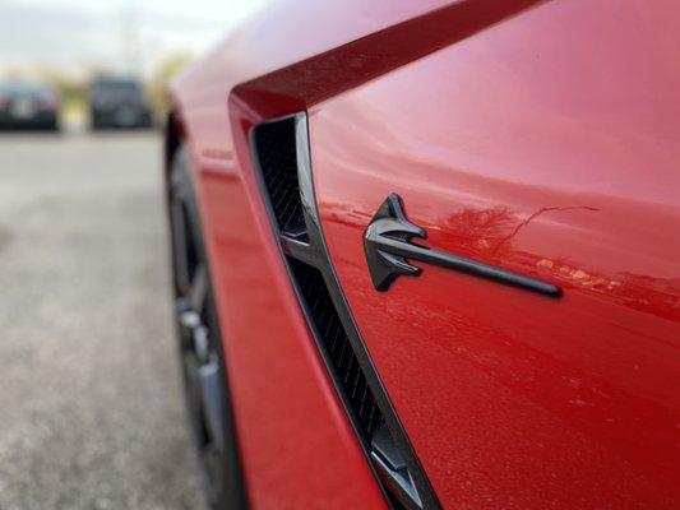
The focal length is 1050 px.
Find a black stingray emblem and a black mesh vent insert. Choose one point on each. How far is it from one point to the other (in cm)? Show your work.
Black stingray emblem: pixel (402, 250), depth: about 77.7 cm
Black mesh vent insert: pixel (337, 346), depth: about 85.1 cm
Gap in the image plane: about 9.1 cm
Depth gap = 85.1 - 77.7 = 7.4 cm
Distance = sqrt(gap in the image plane^2 + depth gap^2) = sqrt(9.1^2 + 7.4^2) = 11.7 cm
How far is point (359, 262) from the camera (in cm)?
81.2
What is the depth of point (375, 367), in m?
0.813
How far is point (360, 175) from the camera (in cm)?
81.6
